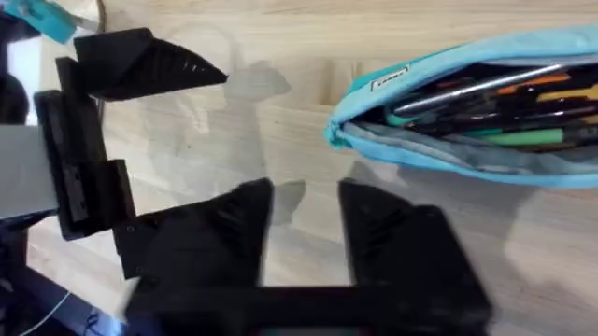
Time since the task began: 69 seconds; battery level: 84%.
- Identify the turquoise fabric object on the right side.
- It is an open pencil case filled with pens.
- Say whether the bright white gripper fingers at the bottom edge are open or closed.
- They're black, not white, and open.
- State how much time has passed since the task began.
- 69 seconds have passed since the task began.
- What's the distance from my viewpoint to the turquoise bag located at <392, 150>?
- 9.2 inches
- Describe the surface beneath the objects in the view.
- The objects are on a light-coloured wooden tabletop.
